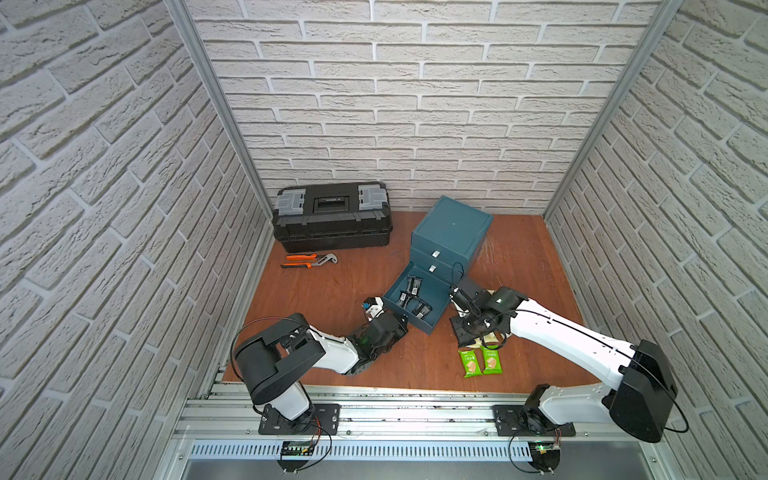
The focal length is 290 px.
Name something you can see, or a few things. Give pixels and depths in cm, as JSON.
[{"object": "teal drawer cabinet", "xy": [445, 243], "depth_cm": 84.4}, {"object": "black plastic toolbox", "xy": [325, 217], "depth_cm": 98.7}, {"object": "orange handled groove pliers", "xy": [314, 259], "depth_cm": 107.0}]
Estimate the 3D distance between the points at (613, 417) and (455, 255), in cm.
47.2
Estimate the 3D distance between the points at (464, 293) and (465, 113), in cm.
61.4
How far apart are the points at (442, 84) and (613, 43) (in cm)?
45.7
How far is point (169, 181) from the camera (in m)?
0.70
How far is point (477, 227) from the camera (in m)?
0.90
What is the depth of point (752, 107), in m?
0.54
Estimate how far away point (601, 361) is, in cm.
44.5
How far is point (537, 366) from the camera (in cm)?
85.1
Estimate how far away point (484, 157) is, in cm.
106.5
